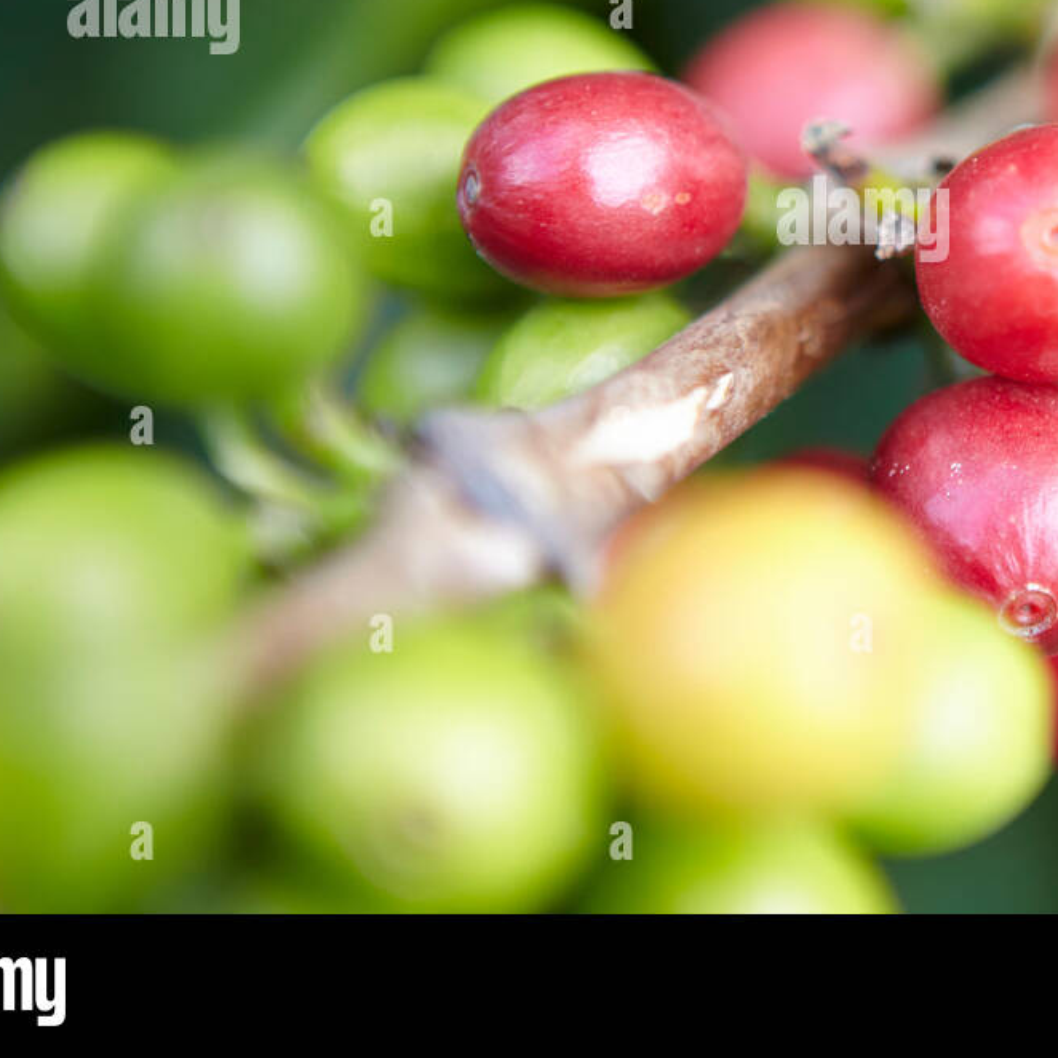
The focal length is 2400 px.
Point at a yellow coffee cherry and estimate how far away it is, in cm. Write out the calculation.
Pixel: (761, 643)
Opposite edges: (688, 809), (836, 477)
Span in pixels = √((836 - 688)² + (809 - 477)²) = 363 px
True span ≈ 1.3 cm
Distance = focal length · true span / span in pixels = 2400 · 1.3 / 363 = 8.6 cm
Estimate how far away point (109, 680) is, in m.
0.082
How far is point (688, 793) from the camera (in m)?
0.088
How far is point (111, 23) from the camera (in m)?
0.176
